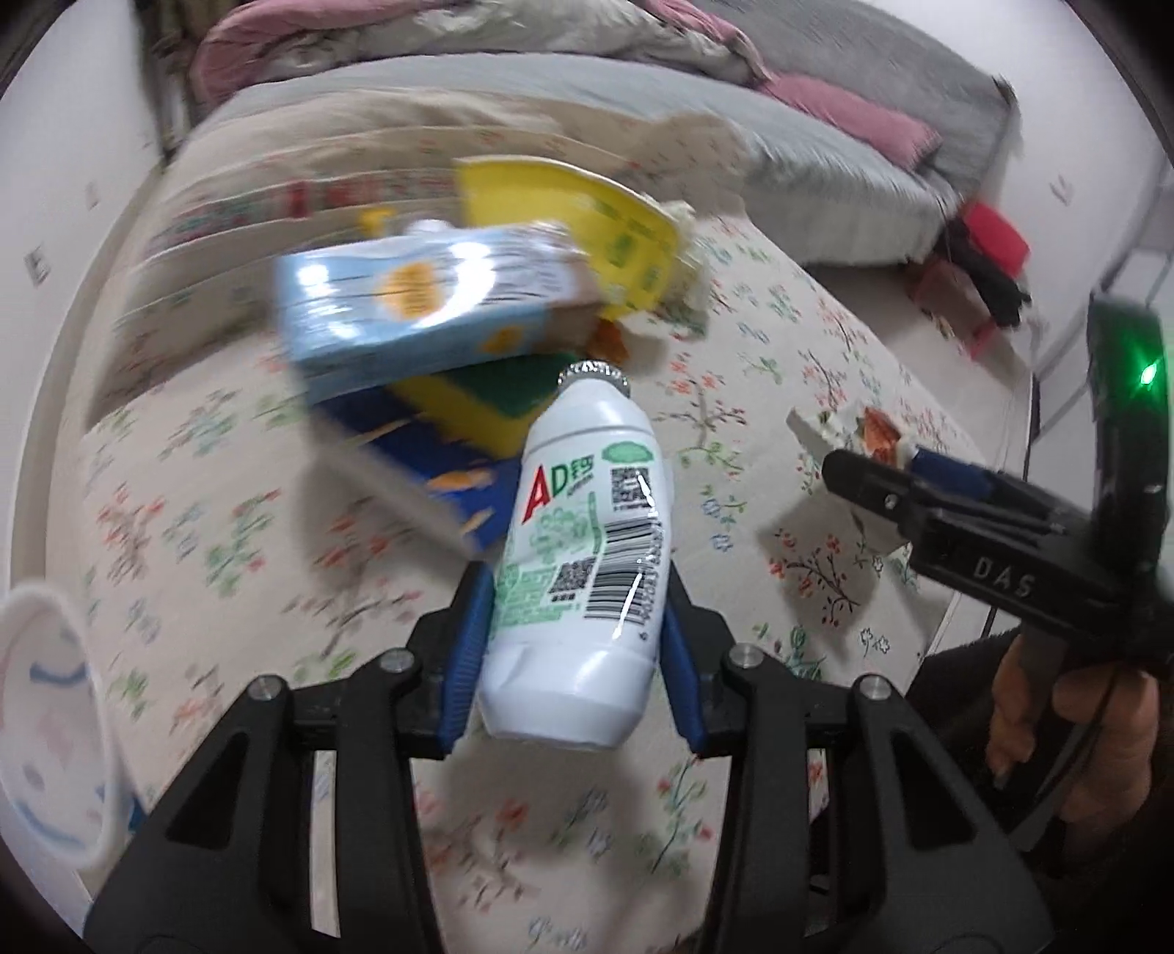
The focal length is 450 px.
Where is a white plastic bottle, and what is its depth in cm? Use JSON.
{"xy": [585, 564], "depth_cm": 10.0}
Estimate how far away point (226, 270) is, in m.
0.190
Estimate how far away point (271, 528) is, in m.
0.168
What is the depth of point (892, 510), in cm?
12.9
